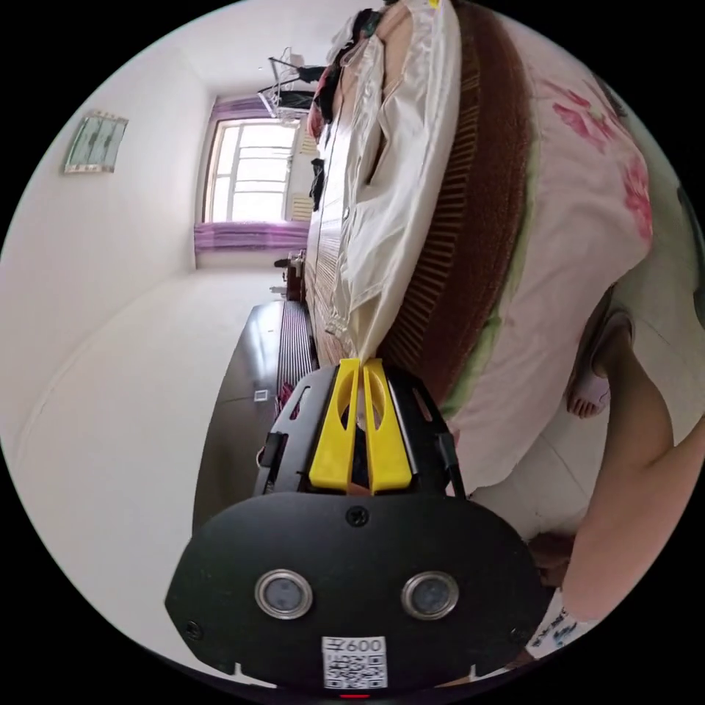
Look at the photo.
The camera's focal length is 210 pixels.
| the spot at pixel <260, 423> range from camera | 1.299 metres |
| depth at the spot at pixel <384, 480> | 0.063 metres |
| true distance the spot at pixel <264, 317> to the spot at pixel <384, 480> | 2.881 metres |
| sensor-to-spot at pixel <264, 317> distance | 2.590 metres |
| the spot at pixel <313, 399> z distance from camera | 0.092 metres |
| the spot at pixel <302, 305>/the spot at pixel <283, 468> farther from lens | the spot at pixel <302, 305> |
| the spot at pixel <410, 439> camera range | 0.075 metres |
